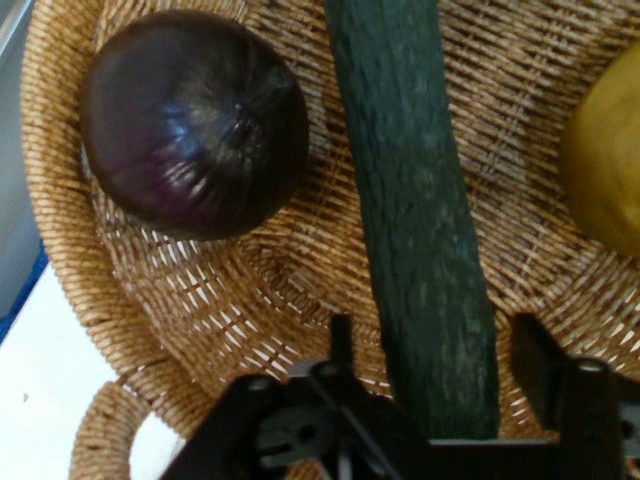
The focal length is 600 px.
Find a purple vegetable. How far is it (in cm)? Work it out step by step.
Location: (194, 124)
Edge pixels: (81, 125), (307, 125)
Size in the image = 307 − 81 = 226 px
True size ≈ 7.6 cm
Distance = focal length × true size / size in the image = 600 × 7.6 / 226 = 20.2 cm
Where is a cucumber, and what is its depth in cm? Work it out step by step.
Location: (427, 279)
Edge pixels: (364, 227), (468, 208)
Size in the image = √((468 − 364)² + (227 − 208)²) = 106 px
True size ≈ 3.4 cm
Distance = focal length × true size / size in the image = 600 × 3.4 / 106 = 19.2 cm
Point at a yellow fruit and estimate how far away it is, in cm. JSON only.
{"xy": [601, 137], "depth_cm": 19.6}
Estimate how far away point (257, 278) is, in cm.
26.1
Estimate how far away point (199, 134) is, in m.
0.19
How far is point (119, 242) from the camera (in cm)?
23.0
